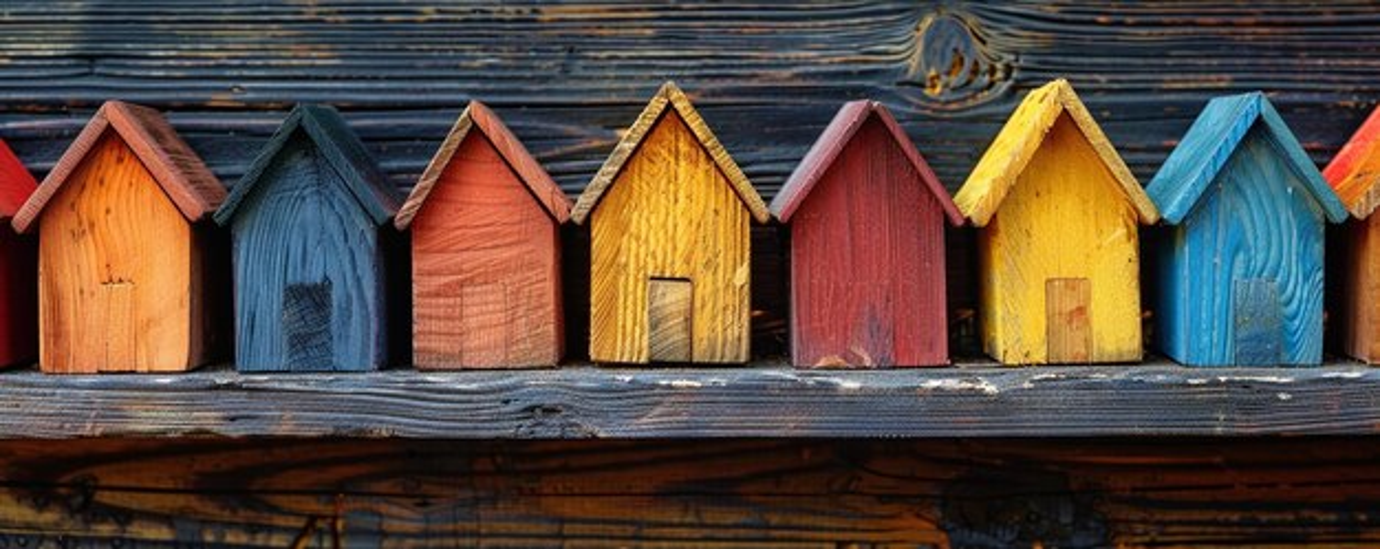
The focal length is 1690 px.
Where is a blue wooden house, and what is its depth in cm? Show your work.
Location: (1242, 241)
Edges: (1240, 95), (1242, 362)
Apparent size = sqrt((1242 - 1240)^2 + (362 - 95)^2) = 267 px
True size ≈ 10.9 cm
Distance = focal length * true size / apparent size = 1690 * 10.9 / 267 = 69.0 cm
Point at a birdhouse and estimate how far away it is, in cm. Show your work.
Location: (1057, 237)
Edges: (1043, 87), (1068, 362)
Apparent size = sqrt((1068 - 1043)^2 + (362 - 87)^2) = 276 px
True size ≈ 11.3 cm
Distance = focal length * true size / apparent size = 1690 * 11.3 / 276 = 69.2 cm
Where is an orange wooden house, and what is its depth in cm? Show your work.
Location: (669, 243)
Edges: (669, 82), (669, 360)
Apparent size = 360 - 82 = 278 px
True size ≈ 11.3 cm
Distance = focal length * true size / apparent size = 1690 * 11.3 / 278 = 68.7 cm
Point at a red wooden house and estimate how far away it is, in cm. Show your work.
Location: (867, 248)
Edges: (858, 102), (871, 364)
Apparent size = sqrt((871 - 858)^2 + (364 - 102)^2) = 262 px
True size ≈ 10.7 cm
Distance = focal length * true size / apparent size = 1690 * 10.7 / 262 = 69.0 cm
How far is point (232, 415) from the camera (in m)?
0.675
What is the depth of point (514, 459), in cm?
78.6
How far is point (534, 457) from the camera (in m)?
0.786
